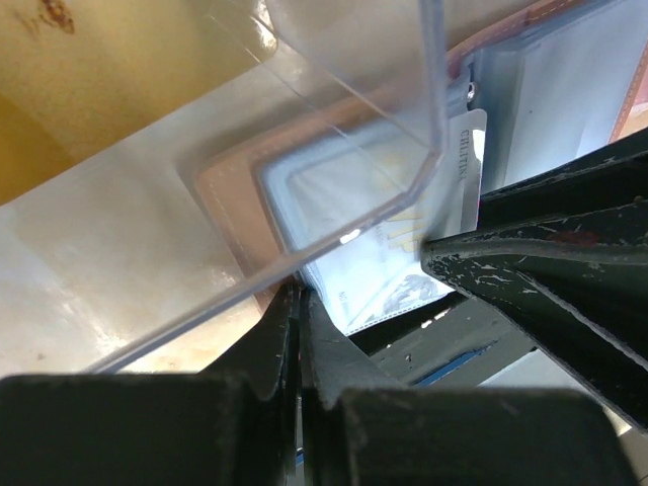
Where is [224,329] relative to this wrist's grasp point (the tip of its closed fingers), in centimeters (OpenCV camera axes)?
(-2.6, 1.1, 0.1)

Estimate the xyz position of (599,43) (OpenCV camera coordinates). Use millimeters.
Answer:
(81, -59, 133)

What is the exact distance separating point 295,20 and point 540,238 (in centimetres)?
7.8

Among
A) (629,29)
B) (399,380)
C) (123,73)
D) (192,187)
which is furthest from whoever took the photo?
(399,380)

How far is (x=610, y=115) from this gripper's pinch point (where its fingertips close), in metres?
0.127

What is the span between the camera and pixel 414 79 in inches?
4.64

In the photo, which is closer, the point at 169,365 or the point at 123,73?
the point at 123,73

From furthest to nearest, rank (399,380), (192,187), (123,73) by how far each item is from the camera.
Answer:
(399,380), (192,187), (123,73)

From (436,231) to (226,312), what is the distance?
7.5 cm

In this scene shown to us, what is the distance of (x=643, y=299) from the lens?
103 mm

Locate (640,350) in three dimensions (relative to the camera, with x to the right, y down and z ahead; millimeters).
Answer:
(72, 25, 104)

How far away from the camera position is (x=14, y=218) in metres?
0.093

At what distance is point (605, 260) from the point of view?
9.6cm

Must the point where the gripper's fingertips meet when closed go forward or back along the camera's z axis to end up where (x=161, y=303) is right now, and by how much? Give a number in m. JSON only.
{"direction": "back", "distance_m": 0.019}

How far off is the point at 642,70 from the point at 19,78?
0.186 meters

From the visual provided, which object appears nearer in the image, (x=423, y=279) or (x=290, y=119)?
(x=290, y=119)

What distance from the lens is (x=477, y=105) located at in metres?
0.130

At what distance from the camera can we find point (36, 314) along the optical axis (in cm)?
11.1

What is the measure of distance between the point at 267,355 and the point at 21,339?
0.076 meters

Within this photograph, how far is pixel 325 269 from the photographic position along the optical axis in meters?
0.141

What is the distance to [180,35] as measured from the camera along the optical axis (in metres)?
0.086

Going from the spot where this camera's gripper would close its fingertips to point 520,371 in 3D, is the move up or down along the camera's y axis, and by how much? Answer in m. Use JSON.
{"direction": "down", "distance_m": 0.077}

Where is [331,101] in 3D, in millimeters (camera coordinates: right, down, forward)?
(2, -36, 112)

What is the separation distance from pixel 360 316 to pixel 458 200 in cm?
5.4

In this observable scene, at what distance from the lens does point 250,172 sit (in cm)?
11.3
